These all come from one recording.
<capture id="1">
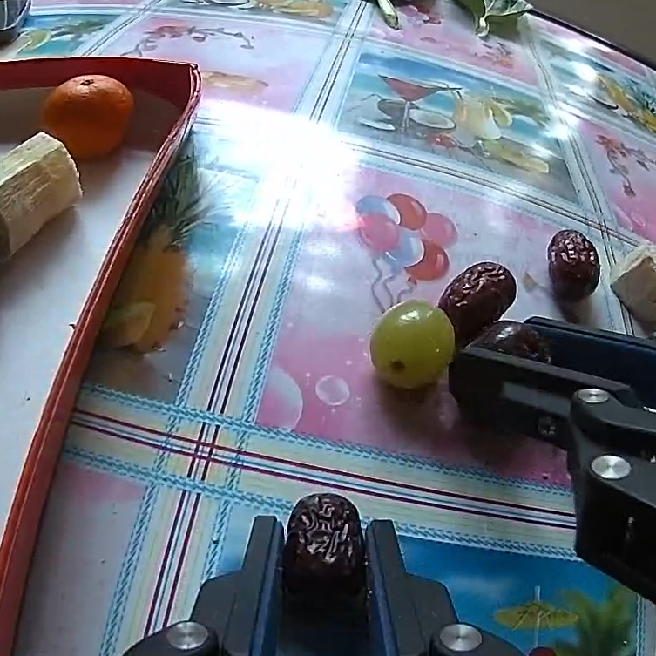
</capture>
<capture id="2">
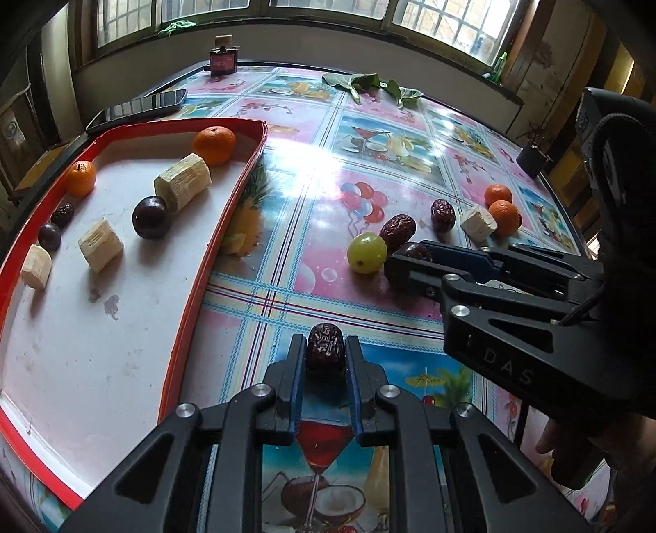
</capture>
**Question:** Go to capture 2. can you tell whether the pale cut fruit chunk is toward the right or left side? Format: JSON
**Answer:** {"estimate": "left"}

